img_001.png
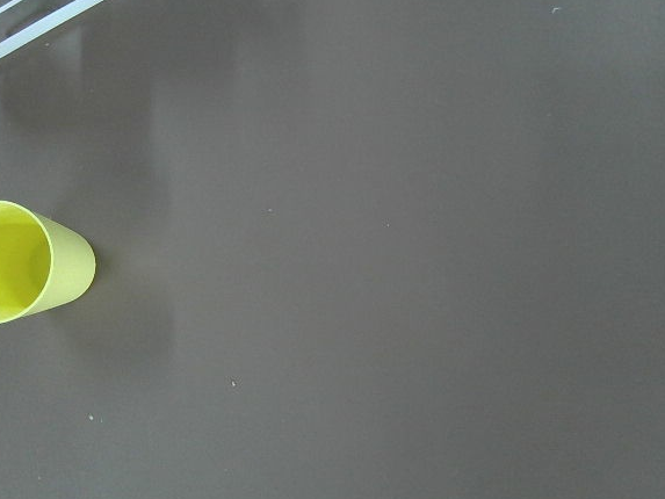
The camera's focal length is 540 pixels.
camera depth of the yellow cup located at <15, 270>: 38 centimetres
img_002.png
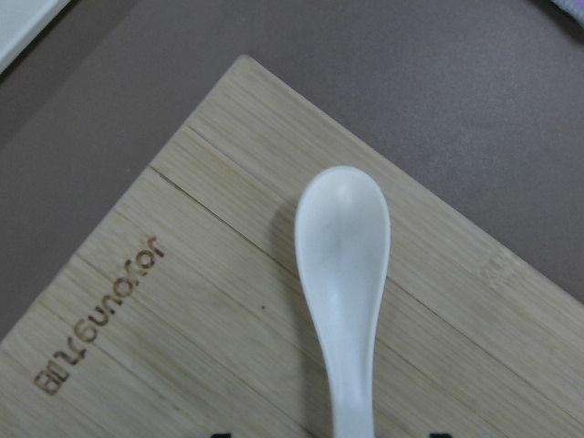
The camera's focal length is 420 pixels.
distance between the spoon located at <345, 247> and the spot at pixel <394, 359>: 5 centimetres
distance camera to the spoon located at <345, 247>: 16 centimetres
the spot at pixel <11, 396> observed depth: 16 centimetres
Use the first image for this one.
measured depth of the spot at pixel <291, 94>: 41 centimetres
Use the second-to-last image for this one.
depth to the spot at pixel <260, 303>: 40 centimetres
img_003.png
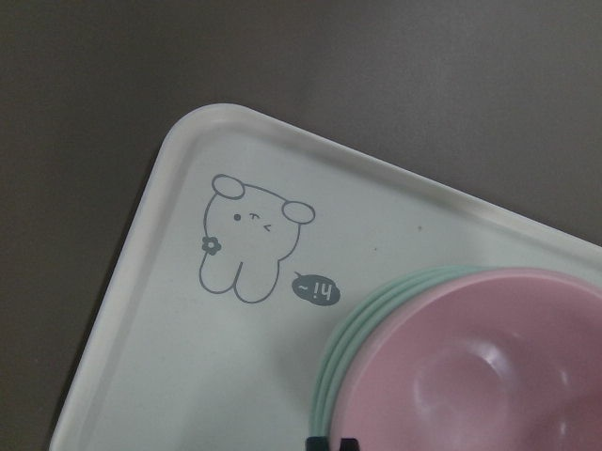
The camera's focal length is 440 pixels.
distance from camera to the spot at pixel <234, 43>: 24 centimetres
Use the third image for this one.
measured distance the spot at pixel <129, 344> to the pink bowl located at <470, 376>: 17 centimetres
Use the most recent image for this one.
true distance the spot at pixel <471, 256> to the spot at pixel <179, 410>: 18 centimetres
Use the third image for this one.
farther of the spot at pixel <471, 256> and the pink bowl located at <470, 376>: The spot at pixel <471, 256>
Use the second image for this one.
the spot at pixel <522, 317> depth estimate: 18 centimetres
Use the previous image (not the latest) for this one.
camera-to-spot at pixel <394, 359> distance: 17 centimetres
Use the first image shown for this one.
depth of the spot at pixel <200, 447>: 39 centimetres
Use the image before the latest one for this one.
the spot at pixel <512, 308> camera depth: 18 centimetres
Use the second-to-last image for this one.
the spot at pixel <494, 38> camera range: 20 centimetres
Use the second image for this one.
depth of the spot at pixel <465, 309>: 18 centimetres
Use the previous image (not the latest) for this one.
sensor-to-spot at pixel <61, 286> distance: 17 centimetres
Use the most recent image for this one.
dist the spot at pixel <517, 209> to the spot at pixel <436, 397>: 13 centimetres
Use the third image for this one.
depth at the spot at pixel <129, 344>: 22 centimetres
